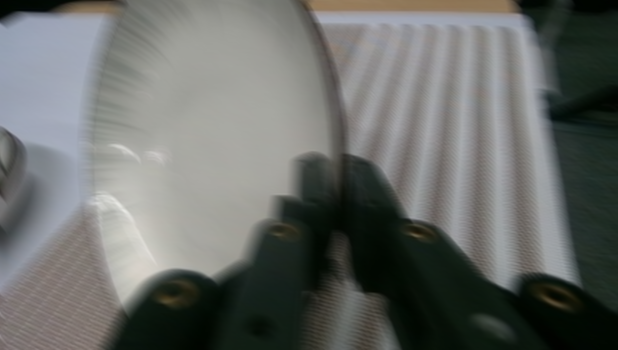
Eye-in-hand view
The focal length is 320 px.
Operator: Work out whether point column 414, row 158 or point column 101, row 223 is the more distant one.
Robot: The farther one is point column 414, row 158.
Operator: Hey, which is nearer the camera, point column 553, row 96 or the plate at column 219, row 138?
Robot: The nearer one is the plate at column 219, row 138.
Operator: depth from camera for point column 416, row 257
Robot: Approximately 6.2 centimetres.
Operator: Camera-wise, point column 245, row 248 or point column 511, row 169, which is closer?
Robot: Point column 245, row 248 is nearer.
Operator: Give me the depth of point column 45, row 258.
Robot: Around 20.2 centimetres.
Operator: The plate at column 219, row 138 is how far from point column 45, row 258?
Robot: Estimated: 14.5 centimetres.
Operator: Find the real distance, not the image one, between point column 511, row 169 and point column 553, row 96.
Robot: The distance is about 130.2 centimetres.
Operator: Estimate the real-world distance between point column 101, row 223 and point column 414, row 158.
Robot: 19.5 centimetres
